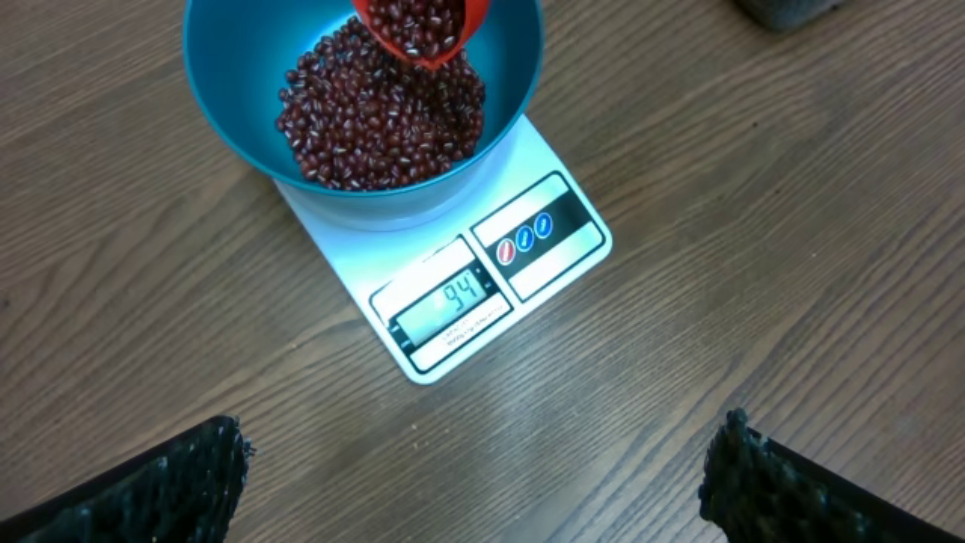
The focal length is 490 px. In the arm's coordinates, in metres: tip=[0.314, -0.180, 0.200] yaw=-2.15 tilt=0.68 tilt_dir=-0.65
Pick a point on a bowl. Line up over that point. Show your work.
Bowl: at (249, 36)
Spot straight below the gripper: (462, 403)
Error right in the picture ≈ -0.119 m
Error up in the picture ≈ 0.193 m
Picture right, in the arm's axes = (cos(yaw), sin(yaw)) = (cos(-2.15), sin(-2.15)) = (-0.547, -0.837)
Picture up, in the arm's axes = (-sin(yaw), cos(yaw)) = (0.837, -0.547)
Move = error right * picture right + error up * picture up = -0.119 * (-0.547, -0.837) + 0.193 * (0.837, -0.547) = (0.227, -0.006) m
Target = tip + move = (0.314, -0.180) + (0.227, -0.006) = (0.541, -0.186) m
Distance to move = sqrt(0.227^2 + (-0.006)^2) = 0.227 m
Lined up already (within 0.02 m)? 0.227 >= 0.02, so no
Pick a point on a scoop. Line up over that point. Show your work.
Scoop: at (427, 62)
Spot straight below the gripper: (462, 403)
Error right in the picture ≈ -0.021 m
Error up in the picture ≈ 0.158 m
Picture right, in the arm's axes = (cos(yaw), sin(yaw)) = (cos(-2.15), sin(-2.15)) = (-0.547, -0.837)
Picture up, in the arm's axes = (-sin(yaw), cos(yaw)) = (0.837, -0.547)
Move = error right * picture right + error up * picture up = -0.021 * (-0.547, -0.837) + 0.158 * (0.837, -0.547) = (0.144, -0.069) m
Target = tip + move = (0.314, -0.180) + (0.144, -0.069) = (0.458, -0.249) m
Distance to move = sqrt(0.144^2 + (-0.069)^2) = 0.160 m
Lined up already (within 0.02 m)? 0.160 >= 0.02, so no
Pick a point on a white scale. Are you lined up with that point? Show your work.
White scale: at (447, 278)
Spot straight below the gripper: (462, 403)
Error right in the picture ≈ -0.011 m
Error up in the picture ≈ 0.073 m
Picture right, in the arm's axes = (cos(yaw), sin(yaw)) = (cos(-2.15), sin(-2.15)) = (-0.547, -0.837)
Picture up, in the arm's axes = (-sin(yaw), cos(yaw)) = (0.837, -0.547)
Move = error right * picture right + error up * picture up = -0.011 * (-0.547, -0.837) + 0.073 * (0.837, -0.547) = (0.067, -0.031) m
Target = tip + move = (0.314, -0.180) + (0.067, -0.031) = (0.381, -0.211) m
Distance to move = sqrt(0.067^2 + (-0.031)^2) = 0.074 m
Lined up (within 0.02 m)? 0.074 >= 0.02, so no
